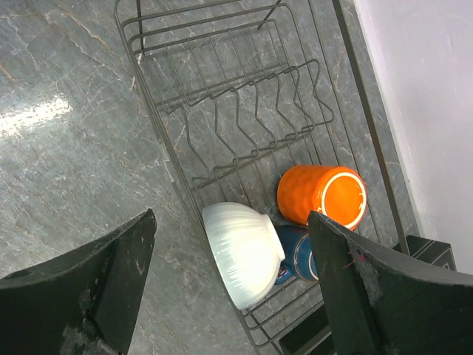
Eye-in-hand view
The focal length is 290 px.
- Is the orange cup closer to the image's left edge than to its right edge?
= no
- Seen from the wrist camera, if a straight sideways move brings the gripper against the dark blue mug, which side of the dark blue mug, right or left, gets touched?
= left
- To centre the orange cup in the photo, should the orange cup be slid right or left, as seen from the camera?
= left
